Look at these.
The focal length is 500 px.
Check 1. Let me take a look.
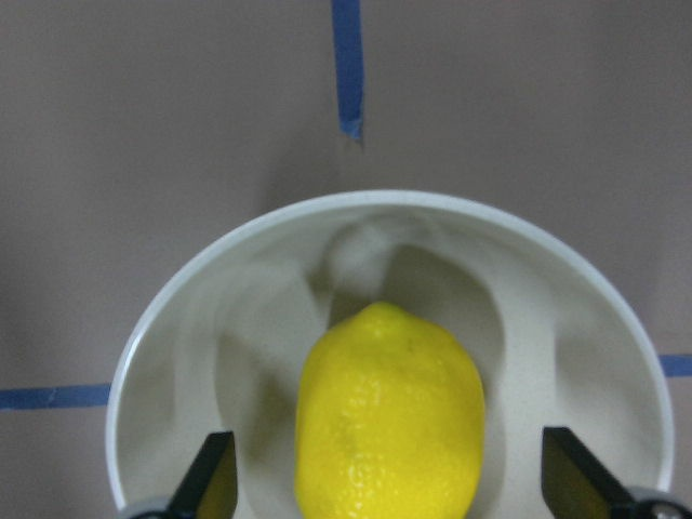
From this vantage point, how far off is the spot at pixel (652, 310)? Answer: approximately 19 cm
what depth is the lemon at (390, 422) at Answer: approximately 15 cm
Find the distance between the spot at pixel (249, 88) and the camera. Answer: approximately 18 cm
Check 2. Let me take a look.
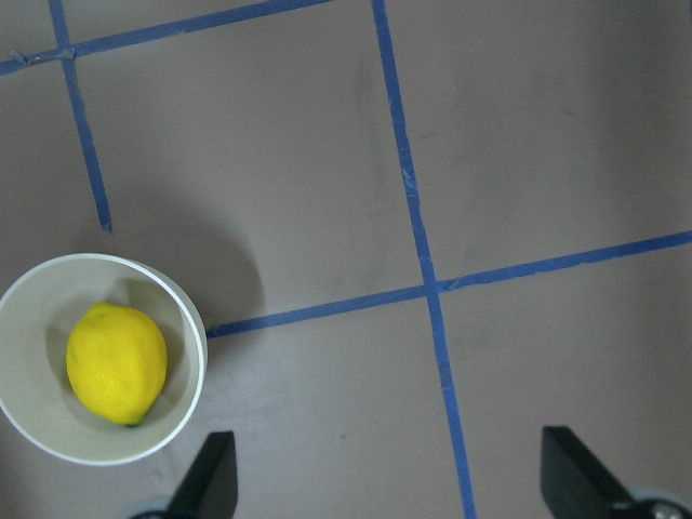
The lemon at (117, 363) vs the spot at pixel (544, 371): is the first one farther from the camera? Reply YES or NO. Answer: NO
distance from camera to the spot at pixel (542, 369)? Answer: approximately 41 cm
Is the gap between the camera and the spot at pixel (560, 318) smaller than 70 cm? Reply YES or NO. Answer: YES
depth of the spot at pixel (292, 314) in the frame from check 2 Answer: approximately 41 cm
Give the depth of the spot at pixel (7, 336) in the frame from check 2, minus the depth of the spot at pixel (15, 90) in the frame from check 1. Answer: 17 cm
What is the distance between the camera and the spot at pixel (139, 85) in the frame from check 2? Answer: approximately 39 cm
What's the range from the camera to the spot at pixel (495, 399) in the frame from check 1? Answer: approximately 21 cm
